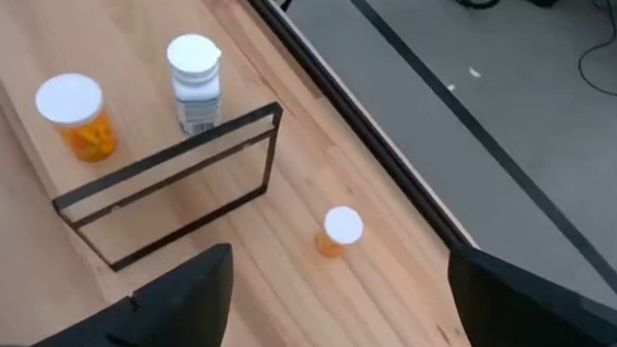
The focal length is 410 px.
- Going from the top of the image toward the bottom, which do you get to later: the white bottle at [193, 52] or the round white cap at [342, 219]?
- the round white cap
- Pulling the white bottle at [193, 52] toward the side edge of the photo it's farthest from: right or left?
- right
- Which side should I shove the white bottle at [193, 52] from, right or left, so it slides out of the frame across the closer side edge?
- right
